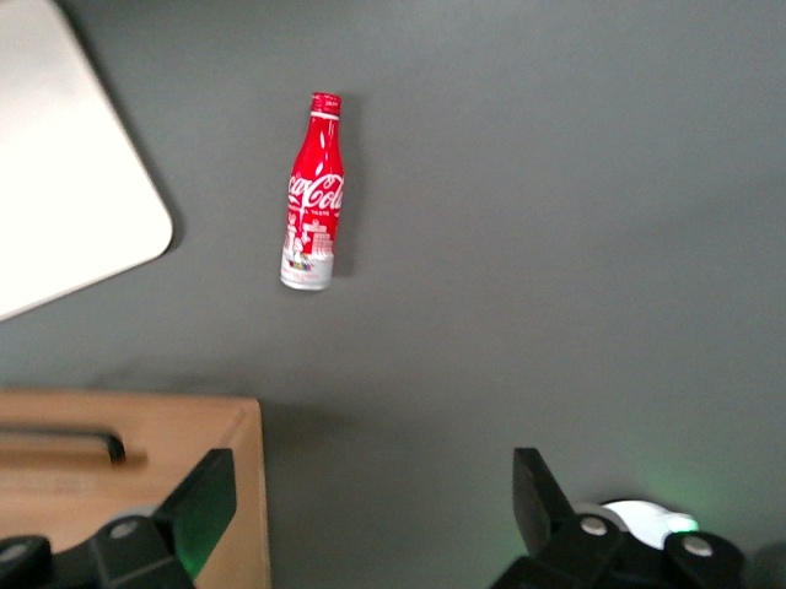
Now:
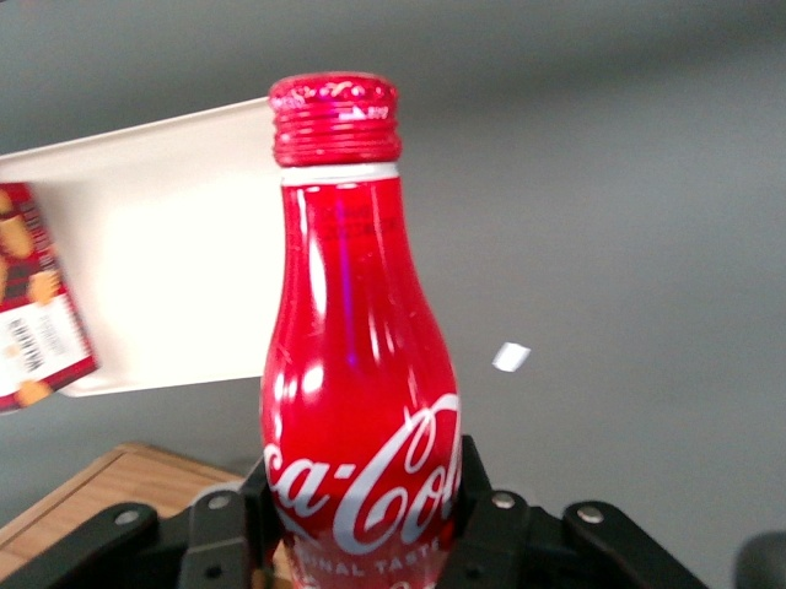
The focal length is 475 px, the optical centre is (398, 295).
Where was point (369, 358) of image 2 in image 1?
moved
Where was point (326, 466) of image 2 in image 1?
moved
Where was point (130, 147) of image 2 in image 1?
out of view
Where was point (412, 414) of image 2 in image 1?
moved
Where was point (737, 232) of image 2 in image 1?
[451, 37]
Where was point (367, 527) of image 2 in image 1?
moved
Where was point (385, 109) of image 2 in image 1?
moved
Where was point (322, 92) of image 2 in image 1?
moved
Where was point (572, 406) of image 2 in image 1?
[364, 238]
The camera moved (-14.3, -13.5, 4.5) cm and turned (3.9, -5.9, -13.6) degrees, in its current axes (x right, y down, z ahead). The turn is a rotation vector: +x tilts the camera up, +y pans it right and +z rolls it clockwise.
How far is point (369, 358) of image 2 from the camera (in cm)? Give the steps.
In image 1: it moved, so can't triangulate
Estimated depth: about 9.5 cm
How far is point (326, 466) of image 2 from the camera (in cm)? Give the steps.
In image 1: it moved, so can't triangulate
Estimated depth: about 9.7 cm
